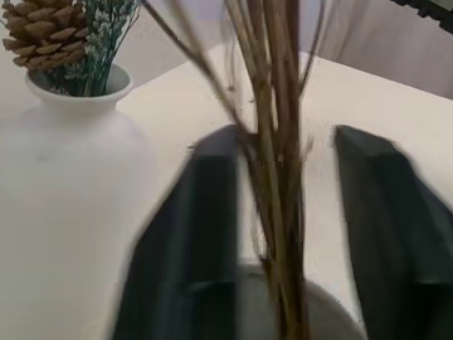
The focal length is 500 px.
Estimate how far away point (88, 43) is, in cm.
20.9
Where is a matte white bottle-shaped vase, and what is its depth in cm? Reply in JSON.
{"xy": [71, 164], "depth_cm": 21.3}
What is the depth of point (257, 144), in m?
0.097
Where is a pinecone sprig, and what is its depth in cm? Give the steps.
Pixel: (45, 24)
Endpoints: (7, 29), (84, 8)
Size in pixels = sqrt((84 - 7)^2 + (29 - 8)^2) = 80 px
Actual size: about 3.3 cm
Distance = focal length * actual size / size in pixels = 500 * 3.3 / 80 = 20.6 cm
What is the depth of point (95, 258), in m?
0.234
